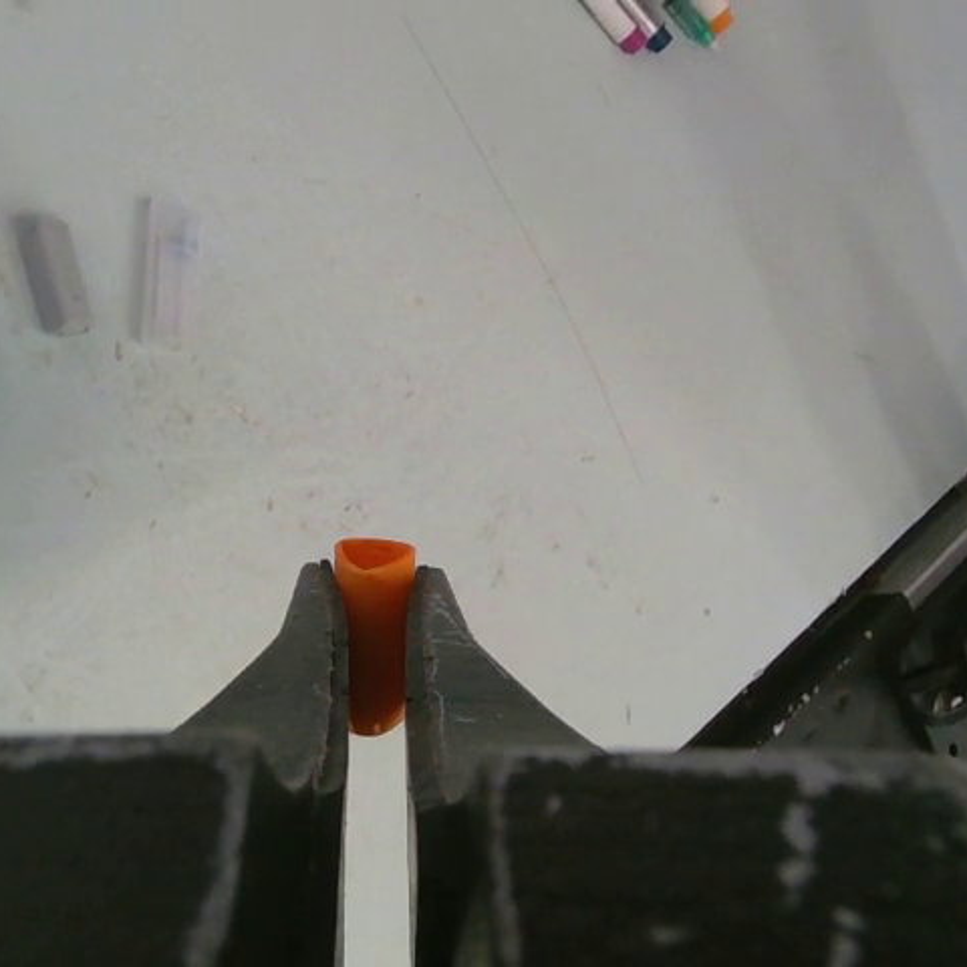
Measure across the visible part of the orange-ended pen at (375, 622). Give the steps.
True size ≈ 3.0 cm
Opposite edges: (375, 538), (375, 734)
Size in the image = 734 - 538 = 196 px
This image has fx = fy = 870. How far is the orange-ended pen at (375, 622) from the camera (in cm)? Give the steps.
Depth = focal length × true size / size in the image = 870 × 3.0 / 196 = 13.3 cm
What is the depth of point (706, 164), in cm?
36.1
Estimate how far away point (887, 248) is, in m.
0.409
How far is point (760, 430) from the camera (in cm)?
36.0
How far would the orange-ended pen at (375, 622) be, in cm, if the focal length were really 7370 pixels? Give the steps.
Depth = focal length × true size / size in the image = 7370 × 3.0 / 196 = 112.8 cm
